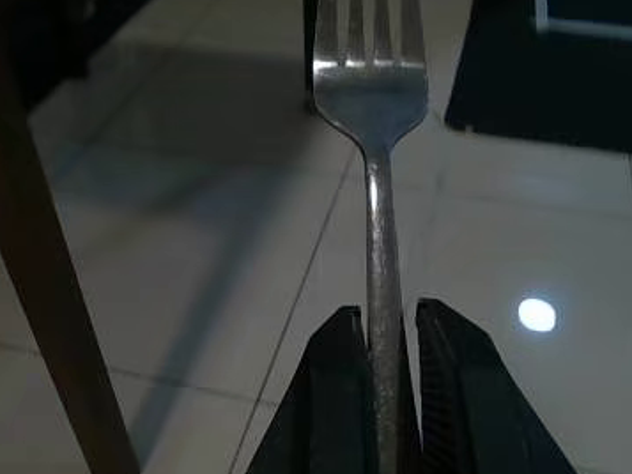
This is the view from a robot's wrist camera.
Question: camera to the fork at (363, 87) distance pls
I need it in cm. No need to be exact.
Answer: The fork at (363, 87) sits about 13 cm away.

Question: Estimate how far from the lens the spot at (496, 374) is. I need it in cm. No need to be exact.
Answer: 8 cm from the camera.

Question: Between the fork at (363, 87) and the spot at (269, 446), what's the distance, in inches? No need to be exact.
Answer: My estimate is 3 in.

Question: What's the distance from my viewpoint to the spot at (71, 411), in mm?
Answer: Somewhere near 754 mm.

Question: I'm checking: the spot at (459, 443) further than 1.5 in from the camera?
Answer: Yes

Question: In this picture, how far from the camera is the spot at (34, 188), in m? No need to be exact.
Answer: I'd estimate 0.58 m.

